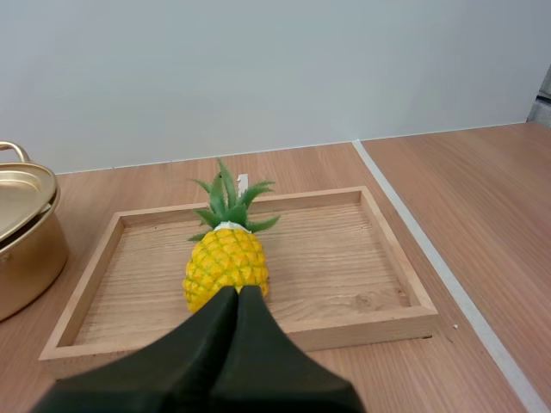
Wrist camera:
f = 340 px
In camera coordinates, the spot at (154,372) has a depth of 5.5 cm.
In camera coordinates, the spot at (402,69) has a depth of 42.8 cm.
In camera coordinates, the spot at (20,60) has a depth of 37.5 cm.
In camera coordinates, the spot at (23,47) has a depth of 36.7 cm.
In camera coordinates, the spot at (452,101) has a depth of 46.3 cm.
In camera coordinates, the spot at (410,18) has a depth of 39.0 cm.
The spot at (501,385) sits 20.0 cm from the camera.
